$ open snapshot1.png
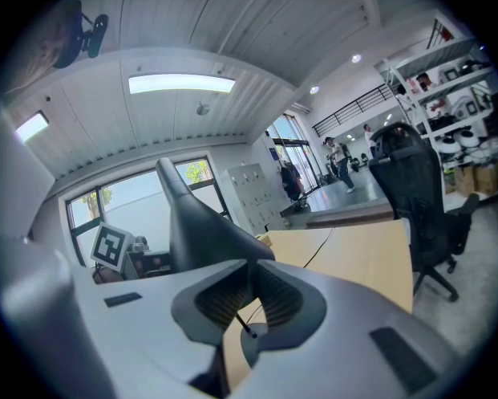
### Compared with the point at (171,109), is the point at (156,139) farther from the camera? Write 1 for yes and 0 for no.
1

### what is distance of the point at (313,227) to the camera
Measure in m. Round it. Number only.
2.2

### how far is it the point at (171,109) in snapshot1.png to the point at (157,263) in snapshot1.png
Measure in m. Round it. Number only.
2.2

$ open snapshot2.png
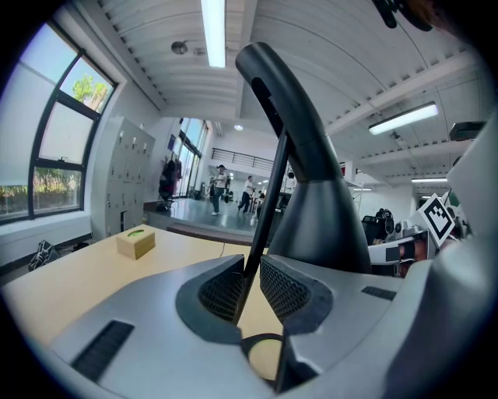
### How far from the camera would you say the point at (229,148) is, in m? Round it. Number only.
4.7

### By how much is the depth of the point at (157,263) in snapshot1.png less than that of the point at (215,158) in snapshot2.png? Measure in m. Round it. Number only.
4.6

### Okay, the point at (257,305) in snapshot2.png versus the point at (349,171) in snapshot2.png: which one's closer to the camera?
point at (257,305) in snapshot2.png

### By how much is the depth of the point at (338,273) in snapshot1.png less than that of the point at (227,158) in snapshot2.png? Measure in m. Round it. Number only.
4.4

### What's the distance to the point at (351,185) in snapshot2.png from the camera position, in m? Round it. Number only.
2.4

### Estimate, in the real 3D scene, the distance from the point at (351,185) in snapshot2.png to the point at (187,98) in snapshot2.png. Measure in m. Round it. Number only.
4.3

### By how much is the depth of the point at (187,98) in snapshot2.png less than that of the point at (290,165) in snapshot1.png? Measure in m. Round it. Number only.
1.3

